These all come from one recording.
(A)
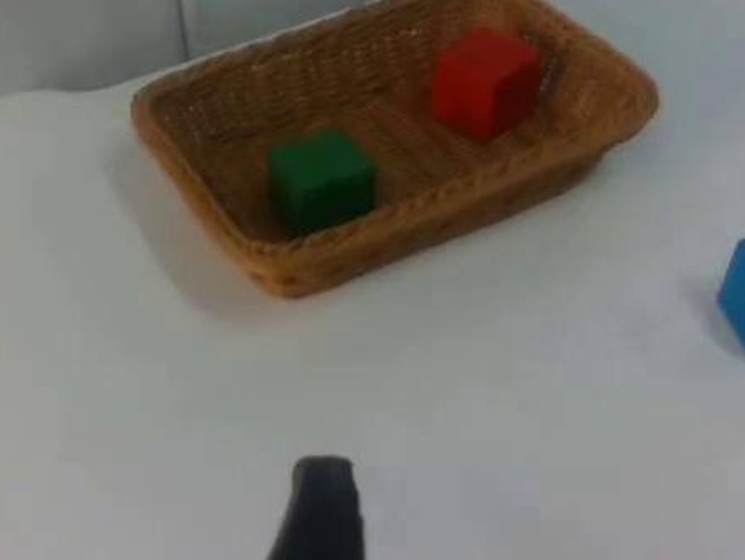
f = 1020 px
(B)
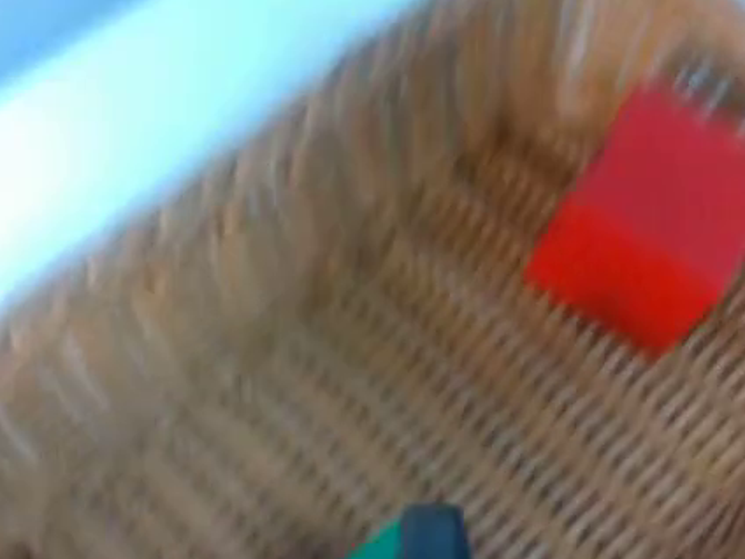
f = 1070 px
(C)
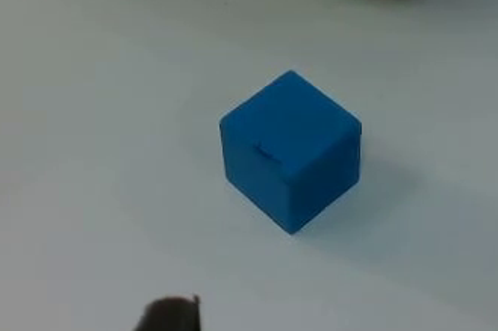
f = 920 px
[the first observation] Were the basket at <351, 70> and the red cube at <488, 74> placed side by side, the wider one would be the basket.
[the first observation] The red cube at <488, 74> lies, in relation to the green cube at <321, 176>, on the right side of it in the image.
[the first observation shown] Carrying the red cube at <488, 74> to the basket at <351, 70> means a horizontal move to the left in the frame.
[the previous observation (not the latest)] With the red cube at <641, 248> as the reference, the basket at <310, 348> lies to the left in the picture.
